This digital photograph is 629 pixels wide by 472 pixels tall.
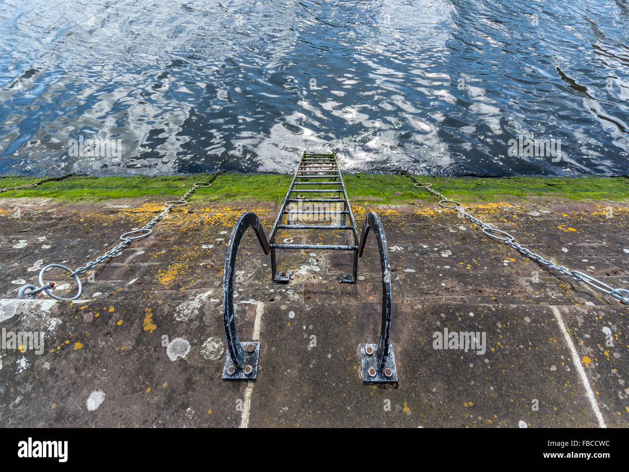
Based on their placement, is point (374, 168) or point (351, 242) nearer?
point (351, 242)

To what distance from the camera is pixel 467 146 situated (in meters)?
9.55

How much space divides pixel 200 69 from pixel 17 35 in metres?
25.2

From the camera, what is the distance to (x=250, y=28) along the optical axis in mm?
25728

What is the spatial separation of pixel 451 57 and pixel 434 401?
76.2ft

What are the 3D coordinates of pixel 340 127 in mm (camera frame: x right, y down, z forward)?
(1126, -4775, 11300)

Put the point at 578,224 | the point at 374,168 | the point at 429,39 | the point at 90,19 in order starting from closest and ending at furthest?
1. the point at 578,224
2. the point at 374,168
3. the point at 429,39
4. the point at 90,19

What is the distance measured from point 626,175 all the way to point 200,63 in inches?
887

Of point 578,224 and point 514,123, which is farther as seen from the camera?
point 514,123

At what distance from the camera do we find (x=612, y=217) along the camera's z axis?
4.08 metres

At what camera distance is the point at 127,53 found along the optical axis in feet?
65.8

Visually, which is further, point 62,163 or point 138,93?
point 138,93

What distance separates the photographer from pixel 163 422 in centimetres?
167

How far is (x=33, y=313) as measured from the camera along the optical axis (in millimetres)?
2146

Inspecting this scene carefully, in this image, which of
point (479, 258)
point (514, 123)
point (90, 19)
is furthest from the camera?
point (90, 19)

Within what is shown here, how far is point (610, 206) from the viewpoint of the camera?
4.52 m

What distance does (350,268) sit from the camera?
9.60 feet

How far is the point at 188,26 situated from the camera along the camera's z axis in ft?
84.7

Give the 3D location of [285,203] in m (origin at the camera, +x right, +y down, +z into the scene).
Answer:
(-0.40, -0.45, 3.54)

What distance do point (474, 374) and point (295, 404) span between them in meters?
1.31

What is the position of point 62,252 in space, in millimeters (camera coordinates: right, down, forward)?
(-3241, 206, 3288)

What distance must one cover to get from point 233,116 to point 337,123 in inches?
188

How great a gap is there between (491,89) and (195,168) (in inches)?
608
